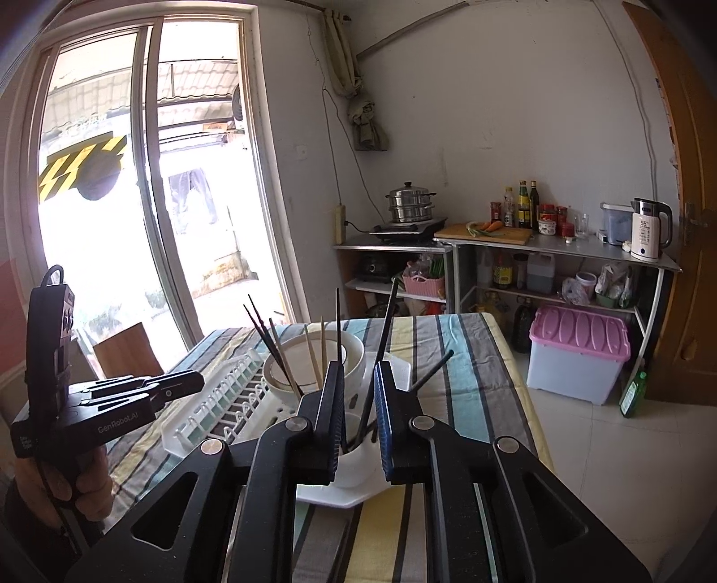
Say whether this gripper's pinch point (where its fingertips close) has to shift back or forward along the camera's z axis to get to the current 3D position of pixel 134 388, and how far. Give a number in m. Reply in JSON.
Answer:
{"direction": "forward", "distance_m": 0.041}

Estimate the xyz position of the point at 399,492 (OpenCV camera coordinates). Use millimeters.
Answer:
(49, 213, 252)

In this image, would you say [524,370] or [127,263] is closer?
[127,263]

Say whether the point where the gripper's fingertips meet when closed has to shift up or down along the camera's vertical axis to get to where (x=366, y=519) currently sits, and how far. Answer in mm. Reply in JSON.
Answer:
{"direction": "down", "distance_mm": 194}

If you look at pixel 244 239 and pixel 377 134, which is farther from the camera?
pixel 244 239

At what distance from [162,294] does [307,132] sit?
3.830ft

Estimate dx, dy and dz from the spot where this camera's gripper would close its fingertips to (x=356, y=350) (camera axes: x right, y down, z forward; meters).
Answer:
(-0.001, 0.035, 0.266)

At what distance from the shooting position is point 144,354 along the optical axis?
94.4 centimetres

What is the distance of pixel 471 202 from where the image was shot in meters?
1.46

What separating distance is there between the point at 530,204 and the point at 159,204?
5.977 feet

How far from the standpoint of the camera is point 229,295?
306.5 centimetres

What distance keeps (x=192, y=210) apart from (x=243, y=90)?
1.76m

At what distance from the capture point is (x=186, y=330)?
1180 mm

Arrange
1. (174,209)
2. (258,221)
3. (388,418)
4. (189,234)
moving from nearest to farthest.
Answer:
(388,418) → (258,221) → (174,209) → (189,234)

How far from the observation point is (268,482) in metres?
0.05

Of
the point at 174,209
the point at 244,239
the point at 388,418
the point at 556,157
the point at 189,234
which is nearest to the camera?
the point at 388,418

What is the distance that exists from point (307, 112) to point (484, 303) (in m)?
1.51

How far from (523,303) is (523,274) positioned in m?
0.18

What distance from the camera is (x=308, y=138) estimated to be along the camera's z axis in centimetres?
136.5

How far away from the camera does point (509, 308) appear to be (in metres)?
1.45

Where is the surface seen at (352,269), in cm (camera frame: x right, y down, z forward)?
(-2.7, -20.1, 176.5)

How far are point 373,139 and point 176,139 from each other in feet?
7.51

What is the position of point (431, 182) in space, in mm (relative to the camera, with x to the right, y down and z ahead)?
(473, -744, 1575)

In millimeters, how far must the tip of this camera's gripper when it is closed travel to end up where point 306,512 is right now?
234

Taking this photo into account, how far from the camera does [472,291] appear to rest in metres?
1.44

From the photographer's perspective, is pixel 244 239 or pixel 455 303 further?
pixel 244 239

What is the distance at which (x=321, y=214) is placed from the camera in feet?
5.05
